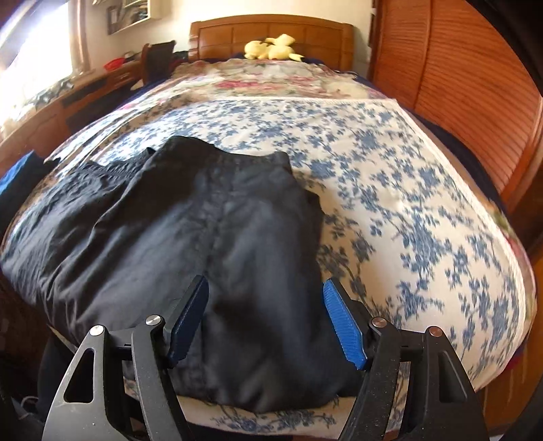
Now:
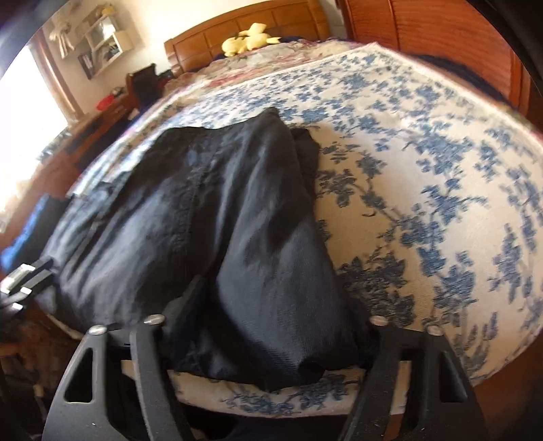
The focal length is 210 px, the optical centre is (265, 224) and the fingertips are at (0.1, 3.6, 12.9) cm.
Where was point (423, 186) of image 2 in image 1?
[399, 281]
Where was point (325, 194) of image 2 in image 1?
[321, 271]
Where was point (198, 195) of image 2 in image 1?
[212, 238]
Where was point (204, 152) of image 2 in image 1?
[216, 183]
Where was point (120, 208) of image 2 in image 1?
[126, 220]
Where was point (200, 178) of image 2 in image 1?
[215, 220]
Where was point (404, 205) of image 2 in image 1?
[380, 296]
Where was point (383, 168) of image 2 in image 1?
[372, 254]
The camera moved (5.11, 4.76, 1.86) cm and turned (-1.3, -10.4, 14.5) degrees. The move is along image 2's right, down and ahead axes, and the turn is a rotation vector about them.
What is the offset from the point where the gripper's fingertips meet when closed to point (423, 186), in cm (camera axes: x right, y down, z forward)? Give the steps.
In image 1: (399, 281)
Lens distortion: too large to triangulate
Depth by eye ≈ 13.9 cm
Right of the camera ≈ 13.4 cm
Down from the camera ≈ -3.2 cm
Offset = (right, down, depth) - fingertips = (13.4, -3.2, 13.9) - (0.1, 3.6, 12.9) = (13.3, -6.8, 1.0) cm
Would closing now pinch that exact spot? no
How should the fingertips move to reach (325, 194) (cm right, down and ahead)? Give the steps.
In image 1: (321, 271)
Lens distortion: small
Without the rotation = (321, 271) rotated by (1.3, 10.4, -14.5) degrees = (374, 248)
Parallax in y = 248 - 194 = 54 px
Pixels from centre = 248 - 224 = 24 px
Depth = (focal length * move down - pixels from centre * move ahead) / parallax = (210 * 4.76 - 24 * 1.86) / 54 = (999.6 - 44.64) / 54 = 954.96 / 54 = 17.7 cm
Right of the camera ≈ 5.2 cm
Down from the camera ≈ -2.7 cm
Offset = (right, down, depth) - fingertips = (5.2, -2.7, 17.7) - (0.1, 3.6, 12.9) = (5.1, -6.3, 4.8) cm
Would closing now pinch that exact spot? no
